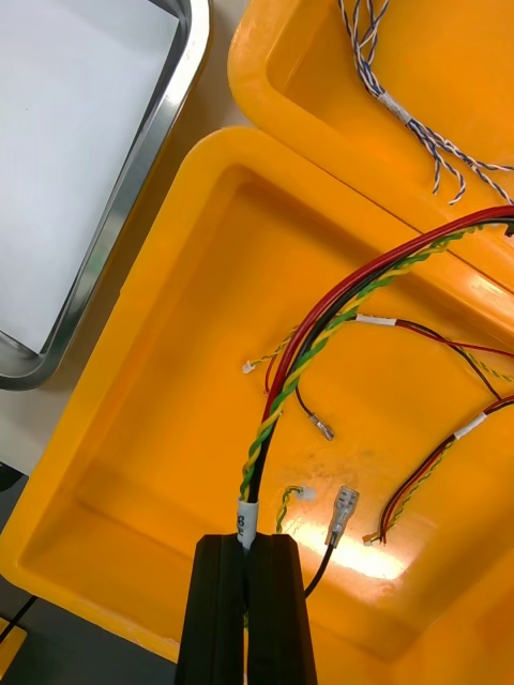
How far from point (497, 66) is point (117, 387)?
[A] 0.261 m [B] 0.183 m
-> A
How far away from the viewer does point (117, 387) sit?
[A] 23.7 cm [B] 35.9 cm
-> A
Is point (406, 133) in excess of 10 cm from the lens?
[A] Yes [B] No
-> A
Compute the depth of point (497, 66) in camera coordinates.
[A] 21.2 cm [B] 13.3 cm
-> A
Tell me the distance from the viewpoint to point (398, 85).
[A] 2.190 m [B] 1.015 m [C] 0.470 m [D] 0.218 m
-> D
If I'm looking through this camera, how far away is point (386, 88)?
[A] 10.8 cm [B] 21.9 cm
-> B
